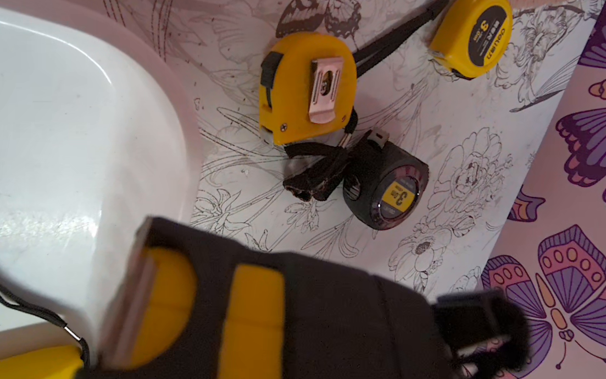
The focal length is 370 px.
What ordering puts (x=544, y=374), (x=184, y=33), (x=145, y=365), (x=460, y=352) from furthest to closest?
(x=544, y=374) → (x=184, y=33) → (x=460, y=352) → (x=145, y=365)

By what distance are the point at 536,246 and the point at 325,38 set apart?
47.0cm

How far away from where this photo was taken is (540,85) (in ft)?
1.26

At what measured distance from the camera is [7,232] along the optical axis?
164mm

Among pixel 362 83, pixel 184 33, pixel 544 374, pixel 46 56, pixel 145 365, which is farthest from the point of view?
pixel 544 374

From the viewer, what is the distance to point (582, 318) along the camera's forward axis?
0.50 m

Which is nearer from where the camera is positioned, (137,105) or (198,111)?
(137,105)

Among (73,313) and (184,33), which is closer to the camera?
(184,33)

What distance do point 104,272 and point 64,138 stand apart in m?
0.08

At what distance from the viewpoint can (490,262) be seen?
1.895ft

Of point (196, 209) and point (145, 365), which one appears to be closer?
point (145, 365)

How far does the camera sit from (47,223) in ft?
0.57

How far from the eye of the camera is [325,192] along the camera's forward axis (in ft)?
0.88

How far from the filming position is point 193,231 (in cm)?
7.5

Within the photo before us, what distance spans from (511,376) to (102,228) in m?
0.61

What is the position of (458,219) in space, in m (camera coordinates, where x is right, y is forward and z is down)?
(0.167, 0.416, 0.028)

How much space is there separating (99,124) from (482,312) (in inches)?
6.48

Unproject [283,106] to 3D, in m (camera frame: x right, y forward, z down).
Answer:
(-0.011, 0.189, -0.041)

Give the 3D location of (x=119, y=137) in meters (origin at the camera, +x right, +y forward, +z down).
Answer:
(-0.090, 0.173, -0.024)

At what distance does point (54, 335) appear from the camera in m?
0.20

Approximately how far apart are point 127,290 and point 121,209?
14.0 centimetres

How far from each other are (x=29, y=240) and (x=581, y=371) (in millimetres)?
619

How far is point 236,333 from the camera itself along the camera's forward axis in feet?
0.22
